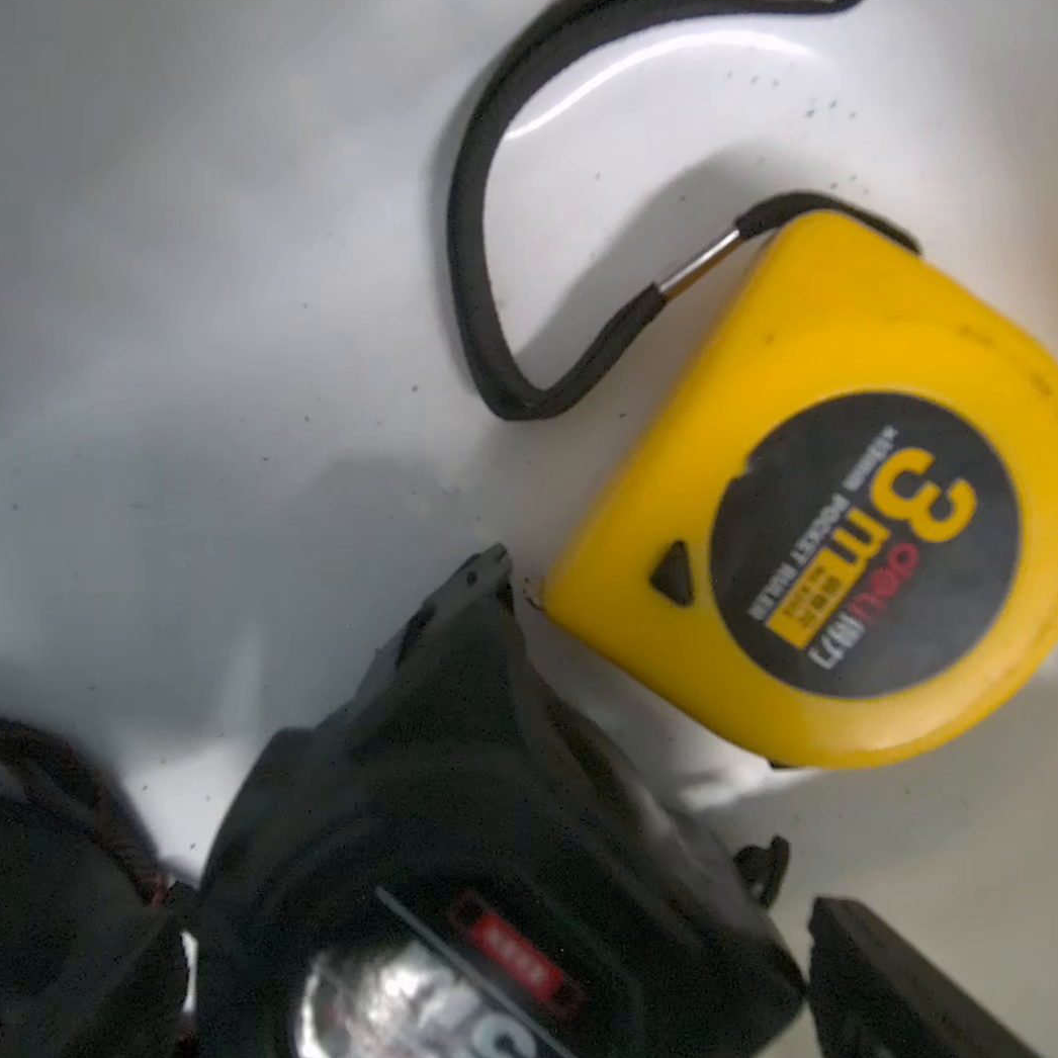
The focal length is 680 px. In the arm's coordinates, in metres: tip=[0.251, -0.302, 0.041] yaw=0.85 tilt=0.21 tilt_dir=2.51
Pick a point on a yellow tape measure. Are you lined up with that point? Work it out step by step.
Yellow tape measure: at (839, 501)
Where the gripper would land: (492, 916)
Offset right in the picture ≈ 0.040 m
Offset up in the picture ≈ 0.055 m
Picture right, in the arm's axes = (cos(yaw), sin(yaw)) = (cos(0.85), sin(0.85)) = (0.660, 0.751)
Picture up, in the arm's axes = (-sin(yaw), cos(yaw)) = (-0.751, 0.660)
Move = offset right * picture right + offset up * picture up = 0.040 * (0.660, 0.751) + 0.055 * (-0.751, 0.660) = (-0.015, 0.066) m
New position = tip + move = (0.251, -0.302) + (-0.015, 0.066) = (0.236, -0.236) m
Distance to move = sqrt((-0.015)^2 + 0.066^2) = 0.068 m
Lined up (within 0.02 m)? 0.068 >= 0.02, so no
